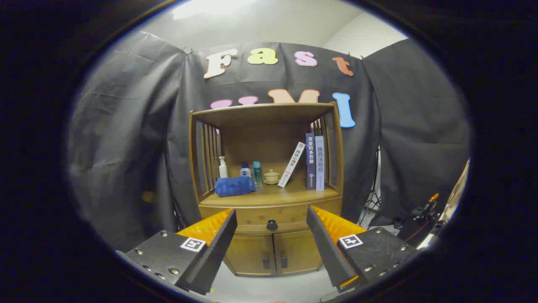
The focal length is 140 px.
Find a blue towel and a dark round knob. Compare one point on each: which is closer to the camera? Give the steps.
Blue towel: at (230, 186), depth ≈ 52.7 cm
Dark round knob: at (271, 224), depth ≈ 40.4 cm
Depths: 40.4 < 52.7
Closer to the camera: dark round knob
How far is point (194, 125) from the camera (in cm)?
44.8
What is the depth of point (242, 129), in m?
0.762
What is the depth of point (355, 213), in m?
0.993
